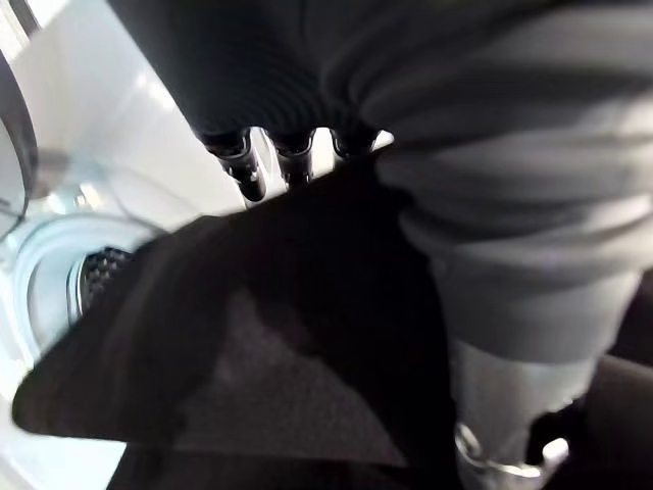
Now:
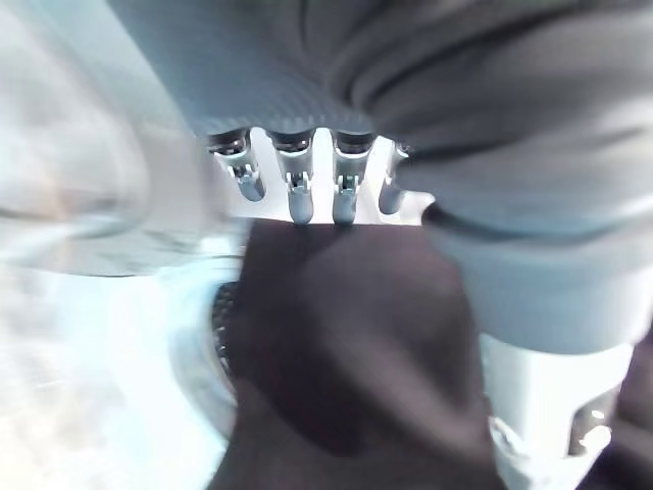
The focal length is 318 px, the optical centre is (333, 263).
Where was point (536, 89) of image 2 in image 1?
on the gripper
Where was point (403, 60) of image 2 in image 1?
on the gripper
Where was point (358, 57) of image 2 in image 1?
on the gripper
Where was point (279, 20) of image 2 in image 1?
on the gripper
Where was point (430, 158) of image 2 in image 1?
on the gripper
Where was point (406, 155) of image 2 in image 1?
on the gripper
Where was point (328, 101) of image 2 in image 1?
moved
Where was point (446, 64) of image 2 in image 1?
on the gripper
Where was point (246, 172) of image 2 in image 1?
on the gripper
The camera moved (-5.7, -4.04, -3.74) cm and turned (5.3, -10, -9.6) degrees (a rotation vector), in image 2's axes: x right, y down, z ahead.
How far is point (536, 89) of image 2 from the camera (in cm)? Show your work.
In image 1: it moves with the camera, so can't triangulate
Depth ≈ 5.1 cm
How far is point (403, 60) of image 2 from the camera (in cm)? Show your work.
In image 1: it moves with the camera, so can't triangulate
Depth ≈ 5.8 cm
